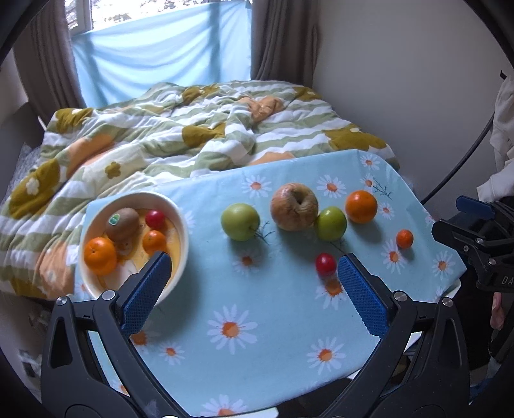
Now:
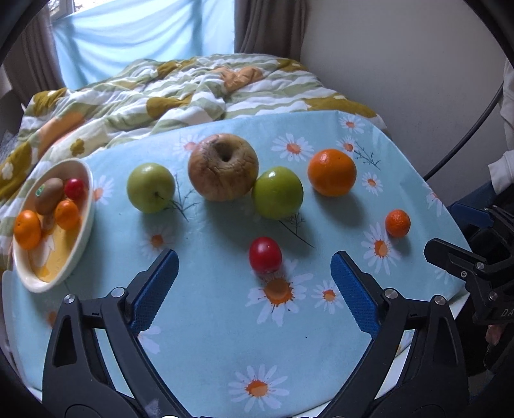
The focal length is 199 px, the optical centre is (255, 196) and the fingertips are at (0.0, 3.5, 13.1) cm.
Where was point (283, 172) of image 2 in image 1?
[336, 211]
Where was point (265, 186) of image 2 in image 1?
[325, 220]
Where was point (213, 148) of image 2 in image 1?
[293, 196]
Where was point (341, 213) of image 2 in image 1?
[367, 234]
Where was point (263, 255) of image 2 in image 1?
[325, 265]
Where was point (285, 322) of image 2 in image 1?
[339, 306]
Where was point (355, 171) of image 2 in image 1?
[377, 205]
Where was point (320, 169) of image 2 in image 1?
[354, 206]
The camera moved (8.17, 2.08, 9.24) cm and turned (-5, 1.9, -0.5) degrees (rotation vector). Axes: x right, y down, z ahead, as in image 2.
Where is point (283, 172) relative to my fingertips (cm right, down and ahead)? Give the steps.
Same point in image 1: (336, 211)
Lens distortion: too large to triangulate
Depth ≈ 18.4 cm
Right of the camera = (x − centre x) × depth / focal length = (283 − 255) × 18.4 / 199 = 2.6 cm
Down from the camera = (y − centre y) × depth / focal length = (172 − 196) × 18.4 / 199 = -2.2 cm
Offset = (right, down, depth) − fingertips = (2.6, -2.2, 18.4) − (0.0, 3.5, 13.1) = (2.6, -5.7, 5.3) cm
Is that point where the fingertips would close? no
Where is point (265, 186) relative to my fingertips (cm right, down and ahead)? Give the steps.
Same point in image 1: (325, 220)
Lens distortion: too large to triangulate
Depth ≈ 18.0 cm
Right of the camera = (x − centre x) × depth / focal length = (265 − 255) × 18.0 / 199 = 0.9 cm
Down from the camera = (y − centre y) × depth / focal length = (186 − 196) × 18.0 / 199 = -0.9 cm
Offset = (right, down, depth) − fingertips = (0.9, -0.9, 18.0) − (0.0, 3.5, 13.1) = (0.9, -4.4, 4.9) cm
Is that point where the fingertips would close? no
